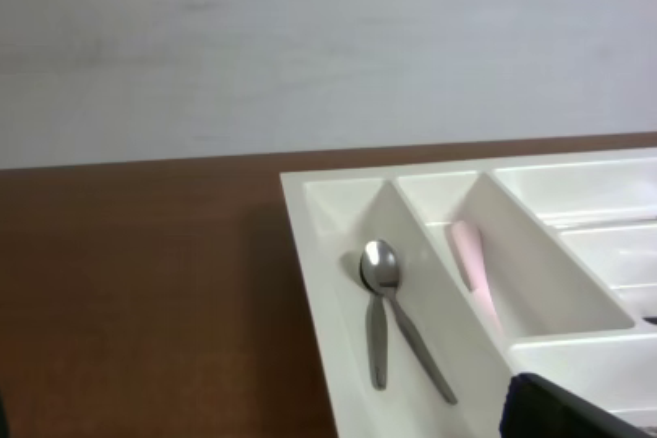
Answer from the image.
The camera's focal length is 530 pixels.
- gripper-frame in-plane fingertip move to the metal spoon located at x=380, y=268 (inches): right: 3.5, down: 5.2
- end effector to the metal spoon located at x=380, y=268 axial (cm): 26.1
